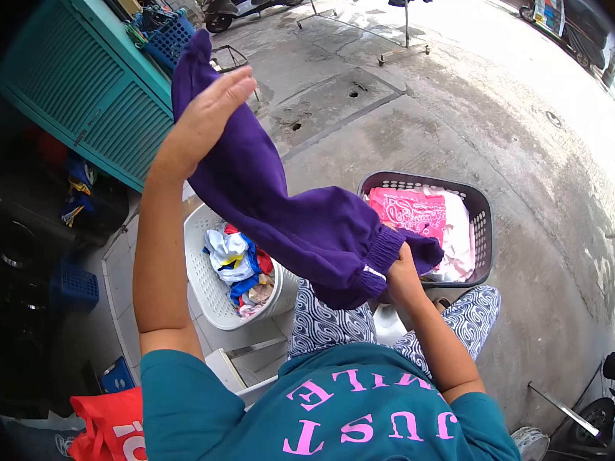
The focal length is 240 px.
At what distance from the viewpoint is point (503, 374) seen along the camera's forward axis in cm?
62.9

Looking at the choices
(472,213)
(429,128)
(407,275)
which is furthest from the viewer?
(429,128)

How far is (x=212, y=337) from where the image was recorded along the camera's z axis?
1.074 metres

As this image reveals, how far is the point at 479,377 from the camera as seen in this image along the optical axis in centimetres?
24.5

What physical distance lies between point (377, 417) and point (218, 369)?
0.462m

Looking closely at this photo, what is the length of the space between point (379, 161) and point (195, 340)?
116.0 cm

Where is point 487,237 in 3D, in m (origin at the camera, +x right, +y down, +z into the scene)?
(0.537, 0.013, 0.556)

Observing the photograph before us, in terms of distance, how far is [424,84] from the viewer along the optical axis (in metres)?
1.344

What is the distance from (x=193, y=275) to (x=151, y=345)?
1.998 ft

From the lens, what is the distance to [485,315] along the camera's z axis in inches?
16.14

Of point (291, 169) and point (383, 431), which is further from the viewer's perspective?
point (291, 169)

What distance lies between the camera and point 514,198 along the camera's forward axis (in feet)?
3.007

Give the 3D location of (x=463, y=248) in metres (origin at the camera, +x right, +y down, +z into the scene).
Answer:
(0.475, 0.052, 0.609)

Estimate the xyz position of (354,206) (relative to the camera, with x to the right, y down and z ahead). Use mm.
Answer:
(58, -30, 287)

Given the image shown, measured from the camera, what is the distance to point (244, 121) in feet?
0.791

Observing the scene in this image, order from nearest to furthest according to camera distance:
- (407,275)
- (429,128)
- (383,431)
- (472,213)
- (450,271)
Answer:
(383,431)
(407,275)
(450,271)
(472,213)
(429,128)

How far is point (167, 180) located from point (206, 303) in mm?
641

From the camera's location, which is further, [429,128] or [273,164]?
[429,128]

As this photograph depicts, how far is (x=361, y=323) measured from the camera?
48.5cm

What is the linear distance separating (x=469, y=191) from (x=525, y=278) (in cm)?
66.7

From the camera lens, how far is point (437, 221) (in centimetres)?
61.1

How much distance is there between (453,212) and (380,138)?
745 mm
